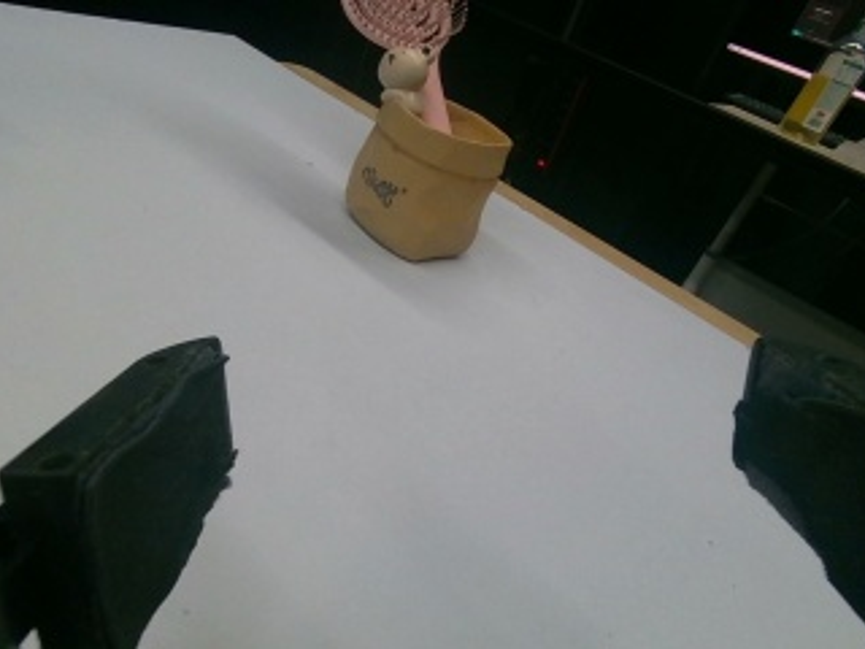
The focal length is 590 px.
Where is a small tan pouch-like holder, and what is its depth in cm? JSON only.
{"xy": [425, 171], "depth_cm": 31.2}
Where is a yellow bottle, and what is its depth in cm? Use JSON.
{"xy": [828, 90], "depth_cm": 109.9}
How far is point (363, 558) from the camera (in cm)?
17.4
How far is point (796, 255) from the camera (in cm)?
151.9
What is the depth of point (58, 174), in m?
0.294
